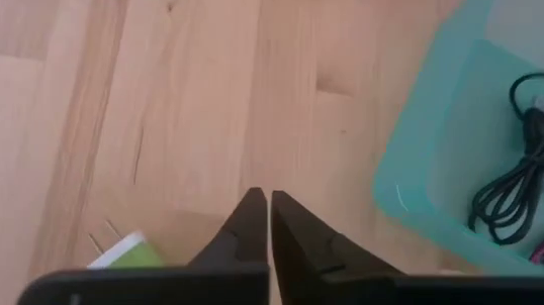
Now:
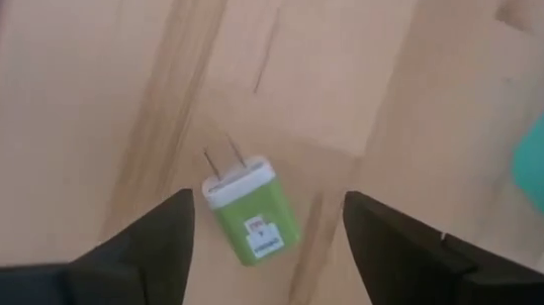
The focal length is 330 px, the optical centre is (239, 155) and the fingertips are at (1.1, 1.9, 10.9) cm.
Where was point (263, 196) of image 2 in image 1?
[123, 259]
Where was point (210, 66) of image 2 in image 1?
[96, 168]
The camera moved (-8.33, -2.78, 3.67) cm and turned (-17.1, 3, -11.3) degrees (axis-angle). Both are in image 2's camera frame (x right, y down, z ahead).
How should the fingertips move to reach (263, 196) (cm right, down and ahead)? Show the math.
Match in image 1: (123, 259)
Lens distortion: small
Without the rotation = (123, 259) rotated by (17.1, -3, 11.3) degrees = (100, 133)
Parallax in x = 100 - 263 = -163 px
Pixels from centre = 100 - 239 = -139 px
Depth = (focal length * move right - pixels from centre * move ahead) / parallax = (330 * (-8.33) - (-139) * 3.67) / (-163) = (-2748.9 - (-510.13)) / (-163) = -2238.77 / (-163) = 13.7 cm
Right of the camera = (x - centre x) * depth / focal length = (263 - 239) * 13.7 / 330 = 1.0 cm
Down from the camera = (y - centre y) * depth / focal length = (196 - 155) * 13.7 / 330 = 1.7 cm
Offset = (right, down, depth) - fingertips = (1.0, 1.7, 13.7) - (1.1, 1.9, 10.9) = (-0.1, -0.2, 2.8) cm
If I closed now, would that point be between the fingertips? no
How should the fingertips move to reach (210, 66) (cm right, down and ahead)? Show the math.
Match in image 1: (96, 168)
Lens distortion: small
Without the rotation = (96, 168) rotated by (17.1, -3, 11.3) degrees = (78, 34)
Parallax in x = 78 - 210 = -132 px
Pixels from centre = 78 - 239 = -161 px
Depth = (focal length * move right - pixels from centre * move ahead) / parallax = (330 * (-8.33) - (-161) * 3.67) / (-132) = (-2748.9 - (-590.87)) / (-132) = -2158.03 / (-132) = 16.3 cm
Right of the camera = (x - centre x) * depth / focal length = (210 - 239) * 16.3 / 330 = -1.4 cm
Down from the camera = (y - centre y) * depth / focal length = (66 - 155) * 16.3 / 330 = -4.4 cm
Offset = (right, down, depth) - fingertips = (-1.4, -4.4, 16.3) - (1.1, 1.9, 10.9) = (-2.5, -6.3, 5.4) cm
If I closed now, would that point be between the fingertips? no
